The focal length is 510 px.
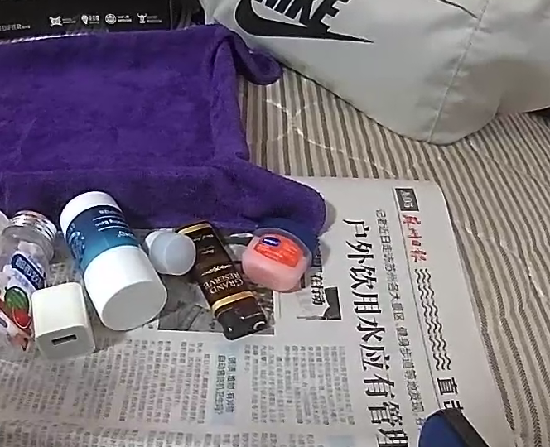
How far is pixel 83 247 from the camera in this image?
24.8 cm

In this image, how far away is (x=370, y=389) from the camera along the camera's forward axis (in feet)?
0.770

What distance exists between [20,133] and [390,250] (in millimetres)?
285

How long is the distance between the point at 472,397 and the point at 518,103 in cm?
24.9

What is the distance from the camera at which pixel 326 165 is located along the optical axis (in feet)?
1.190

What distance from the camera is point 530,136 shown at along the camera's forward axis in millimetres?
433

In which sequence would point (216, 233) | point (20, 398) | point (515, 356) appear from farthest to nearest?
1. point (216, 233)
2. point (515, 356)
3. point (20, 398)

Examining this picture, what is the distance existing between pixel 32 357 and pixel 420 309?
0.209 metres

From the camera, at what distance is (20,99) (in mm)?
393

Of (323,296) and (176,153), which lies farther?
(176,153)

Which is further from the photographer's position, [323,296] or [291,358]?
[323,296]

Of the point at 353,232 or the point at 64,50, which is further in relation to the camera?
the point at 64,50

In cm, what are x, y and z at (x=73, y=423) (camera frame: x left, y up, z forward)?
(9.0, -9.0, 20.4)

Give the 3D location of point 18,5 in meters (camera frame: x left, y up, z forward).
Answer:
(0.270, 0.247, 0.472)

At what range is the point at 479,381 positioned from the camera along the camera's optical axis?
24.2cm

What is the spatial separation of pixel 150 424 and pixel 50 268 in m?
0.117

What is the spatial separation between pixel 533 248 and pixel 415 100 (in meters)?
0.139

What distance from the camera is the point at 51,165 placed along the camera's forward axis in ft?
1.087

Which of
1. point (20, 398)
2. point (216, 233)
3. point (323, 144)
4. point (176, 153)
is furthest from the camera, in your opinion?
point (323, 144)

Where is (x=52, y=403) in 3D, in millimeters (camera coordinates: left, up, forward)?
(104, -85, 213)

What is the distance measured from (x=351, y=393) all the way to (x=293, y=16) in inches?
12.07

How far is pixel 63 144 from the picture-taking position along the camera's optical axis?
0.349 m

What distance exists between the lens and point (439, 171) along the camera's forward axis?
0.372 m
